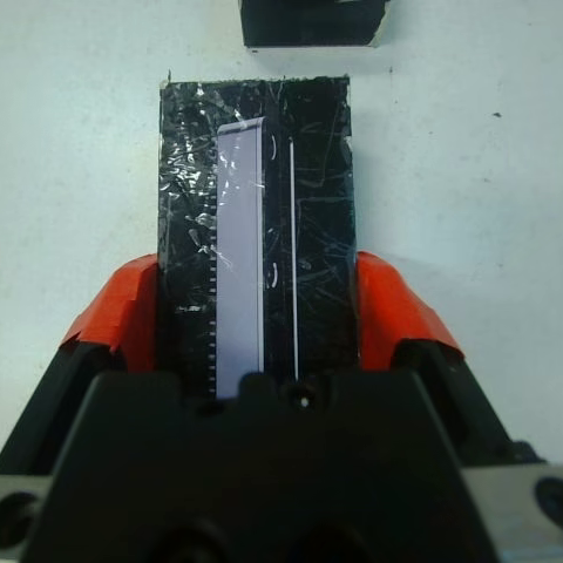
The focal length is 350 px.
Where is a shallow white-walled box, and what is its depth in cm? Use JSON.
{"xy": [313, 20], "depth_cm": 12.7}
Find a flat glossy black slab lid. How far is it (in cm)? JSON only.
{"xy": [255, 236], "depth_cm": 10.7}
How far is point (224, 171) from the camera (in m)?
0.111
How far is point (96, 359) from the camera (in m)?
0.079
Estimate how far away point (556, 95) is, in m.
0.129
